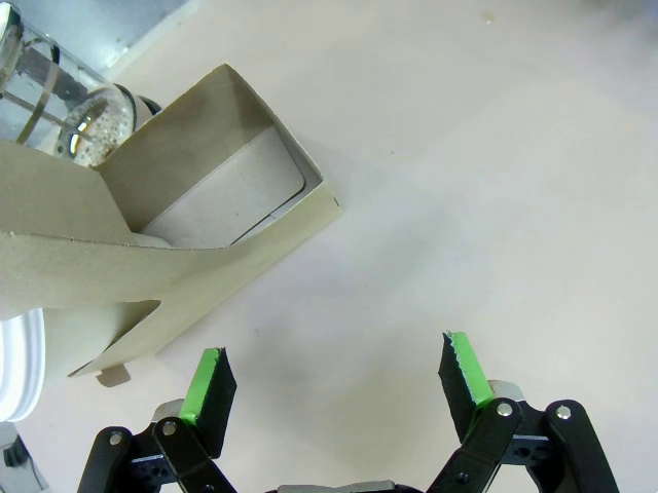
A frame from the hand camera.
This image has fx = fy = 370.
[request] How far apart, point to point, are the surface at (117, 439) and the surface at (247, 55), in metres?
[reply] 0.282
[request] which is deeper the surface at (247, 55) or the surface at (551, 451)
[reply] surface at (247, 55)
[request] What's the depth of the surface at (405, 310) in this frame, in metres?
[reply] 0.238
